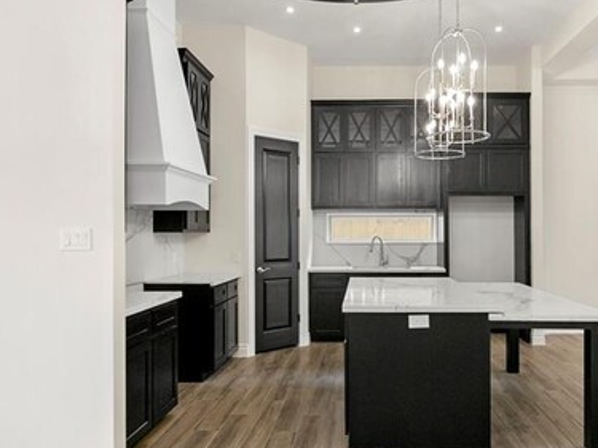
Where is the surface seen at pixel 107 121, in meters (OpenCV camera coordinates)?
(-0.99, -0.54, 2.99)

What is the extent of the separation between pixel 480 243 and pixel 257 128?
126 inches

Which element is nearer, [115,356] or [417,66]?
[115,356]

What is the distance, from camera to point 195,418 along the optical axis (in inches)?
161

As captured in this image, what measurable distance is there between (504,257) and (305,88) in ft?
10.8

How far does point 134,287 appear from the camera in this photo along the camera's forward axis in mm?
4696

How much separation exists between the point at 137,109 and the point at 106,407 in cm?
198

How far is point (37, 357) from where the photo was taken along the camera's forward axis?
3048 mm

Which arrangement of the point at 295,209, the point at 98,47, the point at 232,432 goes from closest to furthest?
the point at 98,47 < the point at 232,432 < the point at 295,209

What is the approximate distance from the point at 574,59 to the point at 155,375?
5313mm

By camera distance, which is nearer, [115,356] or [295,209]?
[115,356]

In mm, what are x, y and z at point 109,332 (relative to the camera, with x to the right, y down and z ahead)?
(-970, 558, 3007)

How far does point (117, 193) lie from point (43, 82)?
692mm

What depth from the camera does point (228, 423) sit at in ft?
13.0

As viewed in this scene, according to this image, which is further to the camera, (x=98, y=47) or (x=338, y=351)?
(x=338, y=351)

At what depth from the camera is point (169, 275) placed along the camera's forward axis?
5554 millimetres

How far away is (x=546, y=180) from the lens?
6.72 m

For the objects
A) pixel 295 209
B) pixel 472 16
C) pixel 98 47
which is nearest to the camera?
pixel 98 47

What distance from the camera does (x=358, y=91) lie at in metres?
7.09

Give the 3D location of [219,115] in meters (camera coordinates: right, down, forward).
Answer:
(-0.82, -1.15, 5.93)

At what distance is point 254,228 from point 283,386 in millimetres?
1784

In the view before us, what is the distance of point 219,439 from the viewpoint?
3.67 metres

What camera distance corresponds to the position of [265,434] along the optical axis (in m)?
3.73
